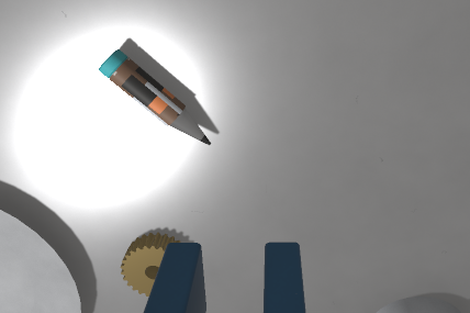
In gripper-forward terms, how far away is the marker from the tips?
(a) 0.161m
(b) 0.271m
(a)
In gripper-forward terms, how far away is the gear from the tips?
(a) 0.164m
(b) 0.075m
(c) 0.015m
(d) 0.034m
(a)
In gripper-forward terms, how far away is the point at x=114, y=142 from the tips?
(a) 0.026m
(b) 0.179m
(c) 0.050m
(d) 0.094m
(b)
Horizontal alignment with the gear requires moving which way, left or right?
(a) left
(b) right
(a)
sideways move needed to align with the marker?
(a) 0.067m right
(b) 0.067m left
(b)
